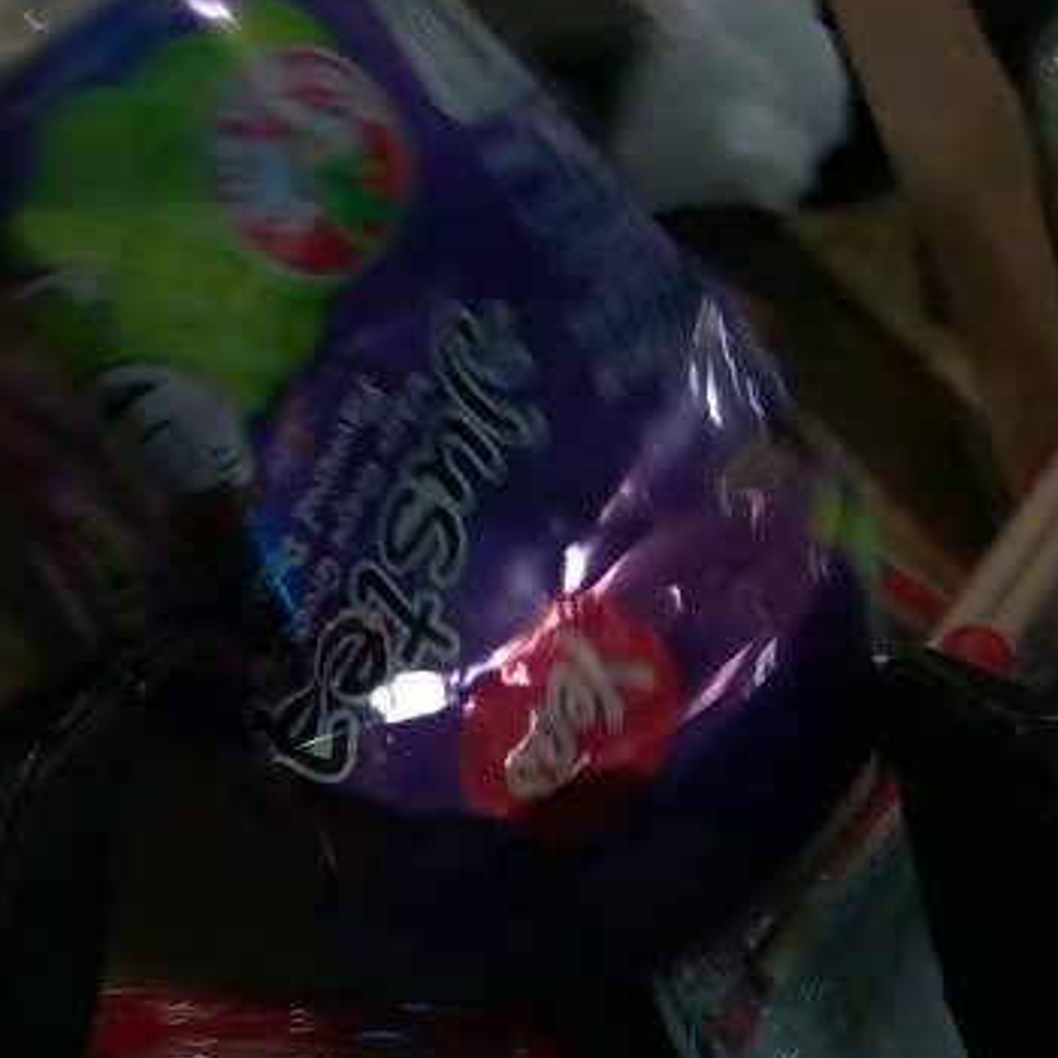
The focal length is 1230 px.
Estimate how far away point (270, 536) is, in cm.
9.1
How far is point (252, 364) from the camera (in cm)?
9.0
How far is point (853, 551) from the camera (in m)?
0.109
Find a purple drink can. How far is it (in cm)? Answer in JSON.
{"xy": [334, 361], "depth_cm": 9.2}
